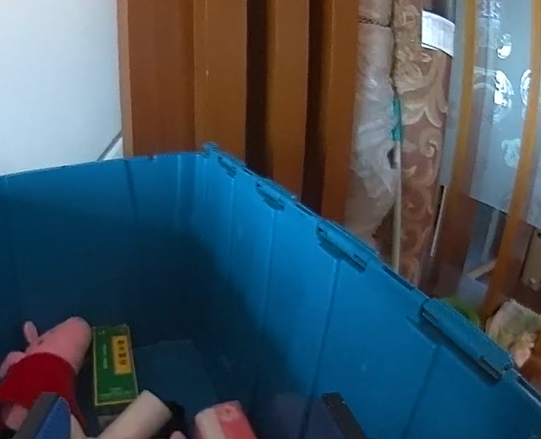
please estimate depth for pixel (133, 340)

58.6 cm.

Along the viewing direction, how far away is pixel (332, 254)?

29.7 cm.

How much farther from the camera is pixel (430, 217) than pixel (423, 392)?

88.1 cm.

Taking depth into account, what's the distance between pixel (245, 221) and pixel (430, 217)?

80.5 cm.

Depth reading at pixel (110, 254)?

54.4 cm.

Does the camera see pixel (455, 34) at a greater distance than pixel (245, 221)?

Yes.

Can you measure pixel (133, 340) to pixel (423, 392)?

47.5 cm.

